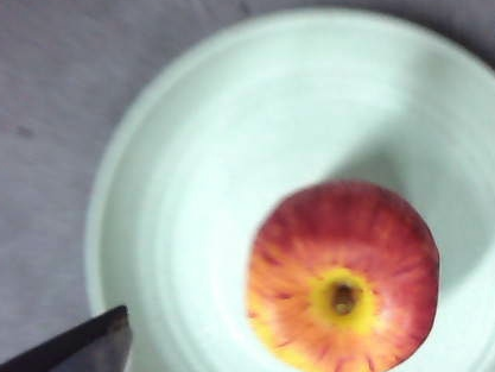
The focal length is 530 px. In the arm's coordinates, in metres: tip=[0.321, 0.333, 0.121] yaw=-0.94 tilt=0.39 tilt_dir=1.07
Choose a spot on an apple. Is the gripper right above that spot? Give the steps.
Apple: pixel (343, 278)
Spot straight below the gripper: (341, 296)
Offset right in the image ≈ 0.001 m
Offset up in the image ≈ 0.006 m
Image right, in the arm's axes = (cos(yaw), sin(yaw)) = (cos(-0.94), sin(-0.94)) = (0.590, -0.808)
Image up, in the arm's axes = (-sin(yaw), cos(yaw)) = (0.808, 0.590)
Move = offset right × image right + offset up × image up = 0.001 × (0.590, -0.808) + 0.006 × (0.808, 0.590) = (0.005, 0.003) m
New position = tip + move = (0.321, 0.333) + (0.005, 0.003) = (0.326, 0.336) m
Length of the move = √(0.005² + 0.003²) = 0.006 m
Lined up (within 0.02 m)? 0.006 < 0.02, so yes
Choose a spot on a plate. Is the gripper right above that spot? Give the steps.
Plate: pixel (293, 100)
Spot straight below the gripper: (341, 296)
Offset right in the image ≈ -0.029 m
Offset up in the image ≈ 0.074 m
Image right, in the arm's axes = (cos(yaw), sin(yaw)) = (cos(-0.94), sin(-0.94)) = (0.590, -0.808)
Image up, in the arm's axes = (-sin(yaw), cos(yaw)) = (0.808, 0.590)
Move = offset right × image right + offset up × image up = -0.029 × (0.590, -0.808) + 0.074 × (0.808, 0.590) = (0.043, 0.067) m
New position = tip + move = (0.321, 0.333) + (0.043, 0.067) = (0.364, 0.400) m
Length of the move = √(0.043² + 0.067²) = 0.080 m
Lined up (within 0.02 m)? 0.080 ≥ 0.02, so no
